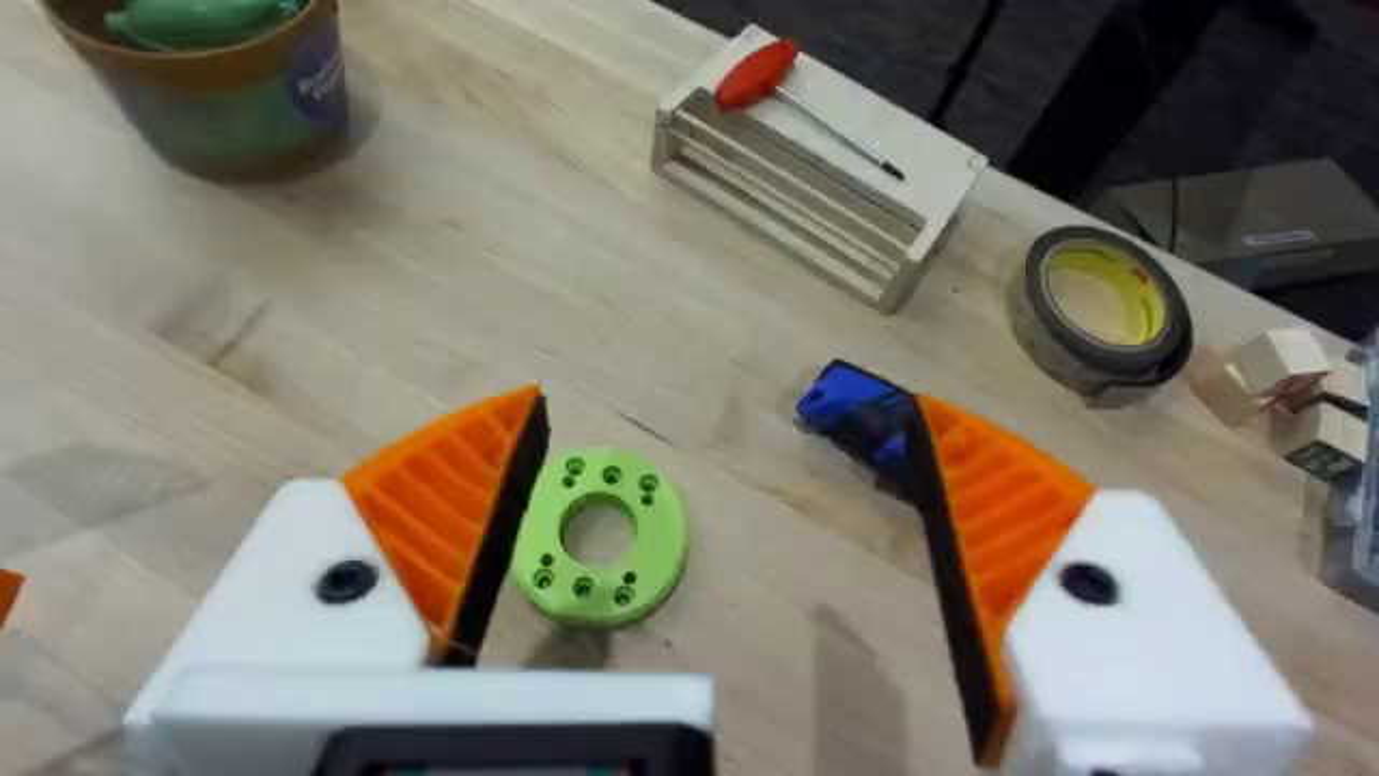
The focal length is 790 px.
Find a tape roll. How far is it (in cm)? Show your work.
Location: (1108, 345)
Endpoints: (1021, 267), (1184, 365)
Apparent size = sqrt((1184 - 1021)**2 + (365 - 267)**2) = 190 px
Actual size ~ 11.1 cm
Depth = focal length * actual size / apparent size = 790 * 11.1 / 190 = 46.2 cm
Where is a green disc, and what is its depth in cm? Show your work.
Location: (595, 596)
Endpoints: (583, 623), (625, 453)
Apparent size = sqrt((625 - 583)**2 + (623 - 453)**2) = 175 px
Actual size ~ 8.4 cm
Depth = focal length * actual size / apparent size = 790 * 8.4 / 175 = 37.9 cm
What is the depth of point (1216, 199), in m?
1.750
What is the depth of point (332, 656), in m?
0.130
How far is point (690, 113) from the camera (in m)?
0.493
